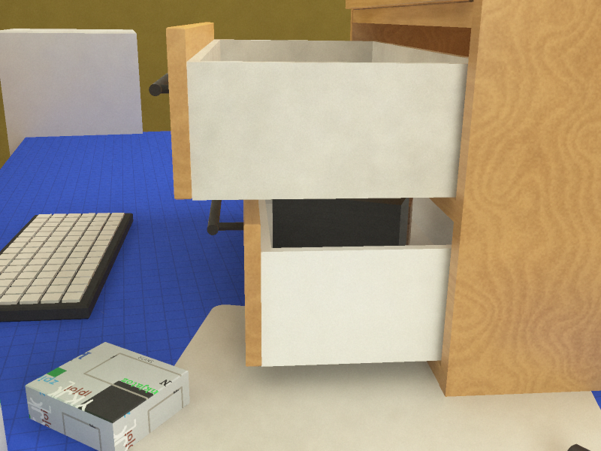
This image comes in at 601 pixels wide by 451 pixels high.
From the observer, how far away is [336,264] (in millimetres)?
469

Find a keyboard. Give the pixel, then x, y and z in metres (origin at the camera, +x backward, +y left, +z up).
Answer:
(59,265), at (-0.680, 0.256, -0.043)

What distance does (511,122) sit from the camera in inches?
16.56

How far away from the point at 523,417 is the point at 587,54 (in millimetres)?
252

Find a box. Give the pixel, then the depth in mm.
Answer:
[108,397], 426 mm

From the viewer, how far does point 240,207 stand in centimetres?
95.5

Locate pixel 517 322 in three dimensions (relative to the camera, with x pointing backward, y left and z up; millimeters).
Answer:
(-467, -159, -71)

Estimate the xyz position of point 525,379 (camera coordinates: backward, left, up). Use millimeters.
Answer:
(-483, -170, -116)

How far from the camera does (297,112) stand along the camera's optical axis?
43.2cm

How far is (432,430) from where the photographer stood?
442mm

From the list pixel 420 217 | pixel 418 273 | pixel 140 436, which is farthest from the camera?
pixel 420 217

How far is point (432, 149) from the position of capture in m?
0.448

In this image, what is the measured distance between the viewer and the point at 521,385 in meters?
0.485

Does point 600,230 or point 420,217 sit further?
point 420,217

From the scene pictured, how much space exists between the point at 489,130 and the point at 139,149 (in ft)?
3.452

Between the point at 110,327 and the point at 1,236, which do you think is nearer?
the point at 110,327

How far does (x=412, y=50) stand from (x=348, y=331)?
0.319m

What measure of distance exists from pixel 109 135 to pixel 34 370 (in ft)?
3.561

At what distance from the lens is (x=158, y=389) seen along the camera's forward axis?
43.5 centimetres
